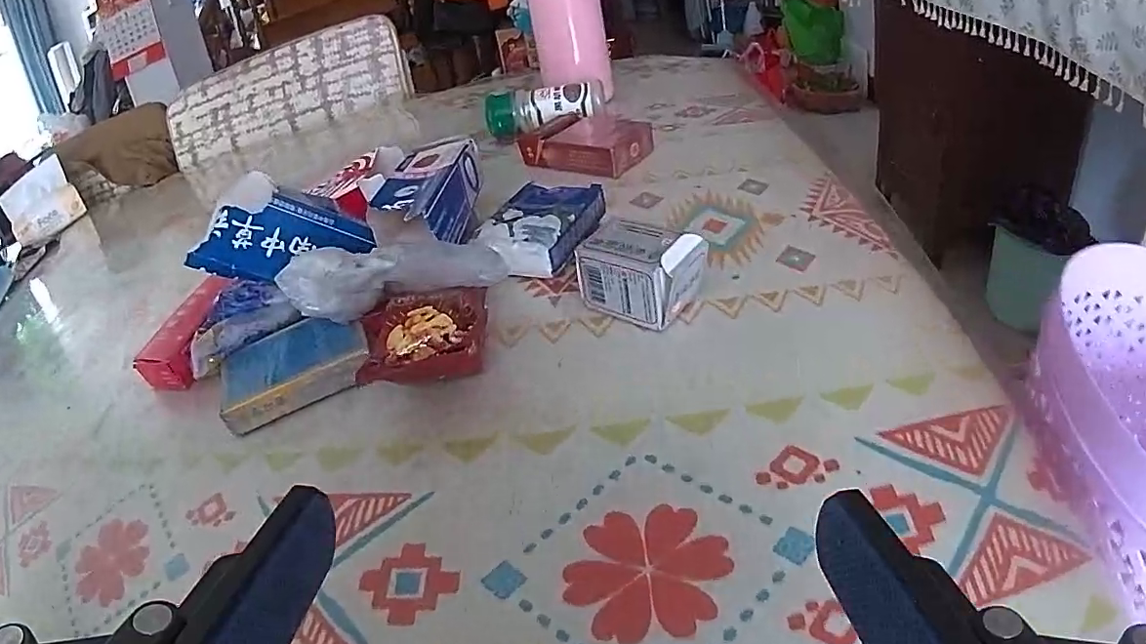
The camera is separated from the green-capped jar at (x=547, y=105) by 49.4 cm.
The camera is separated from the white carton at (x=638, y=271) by 26.2 cm.
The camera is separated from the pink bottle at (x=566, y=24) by 50.4 cm.
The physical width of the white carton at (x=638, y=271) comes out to 6.0 cm.
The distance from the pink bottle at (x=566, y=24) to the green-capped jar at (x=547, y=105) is 8.9 cm.
